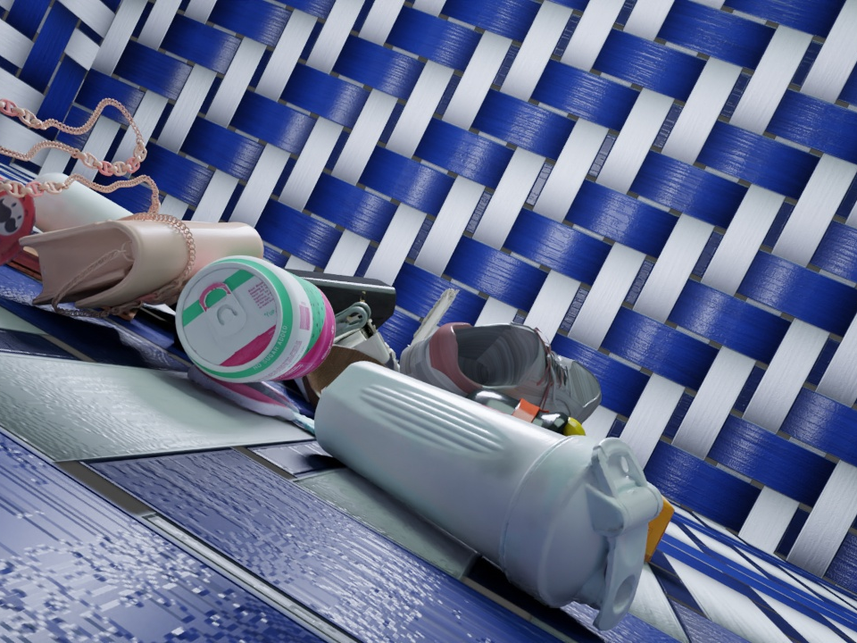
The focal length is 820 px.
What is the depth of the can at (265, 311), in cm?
62.1
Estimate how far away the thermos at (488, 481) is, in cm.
50.4
